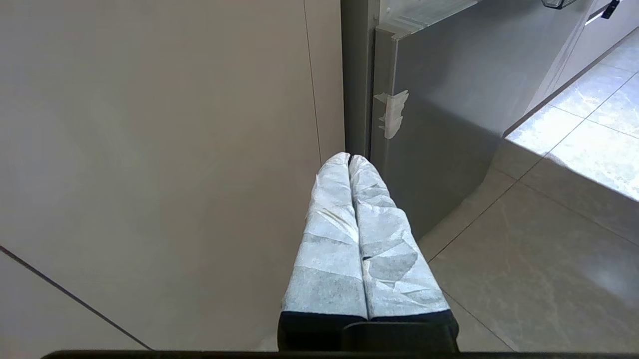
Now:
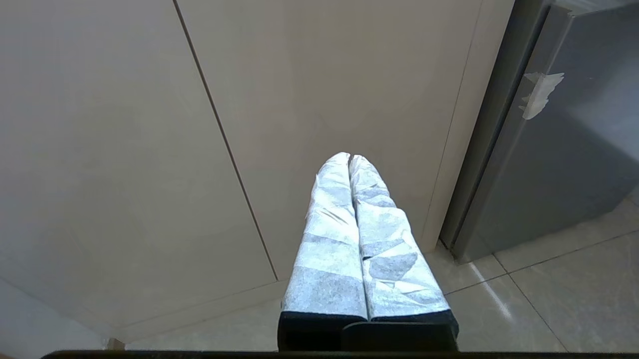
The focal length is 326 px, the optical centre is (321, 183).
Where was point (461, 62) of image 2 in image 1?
[309, 98]
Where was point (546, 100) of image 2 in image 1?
[400, 117]
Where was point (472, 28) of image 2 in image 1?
[307, 63]
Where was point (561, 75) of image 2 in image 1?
[405, 92]
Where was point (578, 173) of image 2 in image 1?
[449, 164]
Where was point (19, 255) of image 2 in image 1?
out of view
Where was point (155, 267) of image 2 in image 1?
out of view
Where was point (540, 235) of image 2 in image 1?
[436, 223]
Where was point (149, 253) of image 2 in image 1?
out of view
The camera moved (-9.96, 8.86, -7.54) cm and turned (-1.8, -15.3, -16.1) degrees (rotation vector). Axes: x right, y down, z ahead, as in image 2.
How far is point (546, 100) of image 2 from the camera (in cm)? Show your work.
In image 1: (400, 117)
Lens distortion: small
Corrected for the turn = (400, 117) rotated by (1.8, 15.3, 16.1) degrees = (520, 139)
Disparity in y = 139 - 100 = 39 px
Pixels from centre = 139 - 183 = -44 px
Depth = (focal length * move down - pixels from centre * move ahead) / disparity = (326 * 8.86 - (-44) * (-7.54)) / 39 = (2888.36 - 331.76) / 39 = 2556.6 / 39 = 65.6 cm
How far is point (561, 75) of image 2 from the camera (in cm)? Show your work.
In image 1: (405, 92)
Lens distortion: small
Corrected for the turn = (405, 92) rotated by (1.8, 15.3, 16.1) degrees = (535, 113)
Disparity in y = 113 - 75 = 38 px
Pixels from centre = 113 - 183 = -70 px
Depth = (focal length * move down - pixels from centre * move ahead) / disparity = (326 * 8.86 - (-70) * (-7.54)) / 38 = (2888.36 - 527.8) / 38 = 2360.56 / 38 = 62.1 cm
